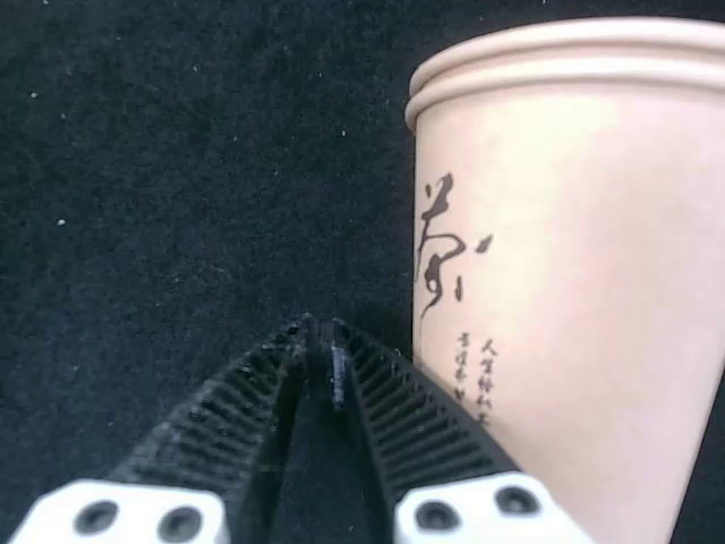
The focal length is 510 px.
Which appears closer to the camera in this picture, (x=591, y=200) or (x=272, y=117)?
(x=591, y=200)

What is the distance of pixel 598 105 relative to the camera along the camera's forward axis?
0.080m

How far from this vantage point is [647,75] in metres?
0.077

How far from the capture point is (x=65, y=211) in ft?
0.430

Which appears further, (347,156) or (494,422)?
(347,156)

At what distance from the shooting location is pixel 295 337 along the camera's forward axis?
0.390 ft

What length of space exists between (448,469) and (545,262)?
3.8cm

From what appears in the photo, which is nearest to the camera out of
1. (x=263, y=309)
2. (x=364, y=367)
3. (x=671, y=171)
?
(x=671, y=171)

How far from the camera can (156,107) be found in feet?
0.444

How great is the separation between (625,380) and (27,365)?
5.22 inches

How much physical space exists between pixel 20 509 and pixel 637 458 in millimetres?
138

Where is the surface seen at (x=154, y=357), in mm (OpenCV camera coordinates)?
(-51, 23, 130)

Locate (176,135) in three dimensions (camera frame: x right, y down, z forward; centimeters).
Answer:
(-4.7, -3.4, 13.5)

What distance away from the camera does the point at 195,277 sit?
133 millimetres

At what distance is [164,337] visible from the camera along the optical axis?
5.15 inches

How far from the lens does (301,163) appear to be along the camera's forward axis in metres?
0.137

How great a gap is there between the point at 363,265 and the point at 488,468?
64 millimetres
